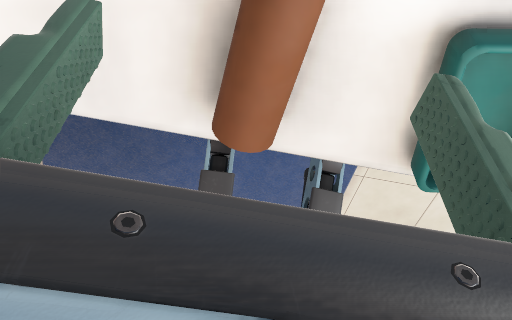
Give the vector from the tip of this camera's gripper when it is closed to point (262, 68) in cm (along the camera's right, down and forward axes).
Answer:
(-0.1, -1.8, 9.5)

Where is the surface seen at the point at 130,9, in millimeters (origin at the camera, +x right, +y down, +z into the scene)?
(-77, -92, 268)

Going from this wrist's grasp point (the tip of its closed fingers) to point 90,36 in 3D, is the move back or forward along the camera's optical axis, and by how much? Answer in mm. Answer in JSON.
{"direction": "back", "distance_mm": 20}

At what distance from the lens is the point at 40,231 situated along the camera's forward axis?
0.185 feet

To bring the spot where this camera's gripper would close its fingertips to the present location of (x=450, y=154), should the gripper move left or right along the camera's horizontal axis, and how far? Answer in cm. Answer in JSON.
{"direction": "right", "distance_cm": 5.4}

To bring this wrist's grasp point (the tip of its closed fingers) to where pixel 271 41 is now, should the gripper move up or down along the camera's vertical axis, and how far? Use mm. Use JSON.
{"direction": "up", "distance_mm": 30}

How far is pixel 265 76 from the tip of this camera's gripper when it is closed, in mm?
99

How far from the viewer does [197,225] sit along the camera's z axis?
6.2 cm

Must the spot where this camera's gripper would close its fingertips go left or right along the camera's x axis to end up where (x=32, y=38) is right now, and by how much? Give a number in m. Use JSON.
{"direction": "left", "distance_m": 0.061}

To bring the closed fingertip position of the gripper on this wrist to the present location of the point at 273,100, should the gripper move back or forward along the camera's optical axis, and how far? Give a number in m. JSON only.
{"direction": "forward", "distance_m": 0.111}

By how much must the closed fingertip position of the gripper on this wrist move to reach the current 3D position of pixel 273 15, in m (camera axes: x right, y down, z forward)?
(0.004, -0.041, 0.075)

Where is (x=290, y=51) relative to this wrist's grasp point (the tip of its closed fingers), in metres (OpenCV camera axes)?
(0.014, -0.027, 0.090)

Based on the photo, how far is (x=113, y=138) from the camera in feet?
4.869

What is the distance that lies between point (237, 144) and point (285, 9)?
9.2cm

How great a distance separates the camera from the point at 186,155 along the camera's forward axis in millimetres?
1527

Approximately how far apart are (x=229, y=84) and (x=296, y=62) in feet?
0.138

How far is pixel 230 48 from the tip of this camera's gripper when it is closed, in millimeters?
115

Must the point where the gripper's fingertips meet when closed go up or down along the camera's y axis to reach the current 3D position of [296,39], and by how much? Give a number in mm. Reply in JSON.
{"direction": "up", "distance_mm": 32}

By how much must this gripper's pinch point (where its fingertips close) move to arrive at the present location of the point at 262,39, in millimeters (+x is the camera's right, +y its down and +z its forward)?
(-1, -32, 84)

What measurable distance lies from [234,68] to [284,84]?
0.030 m
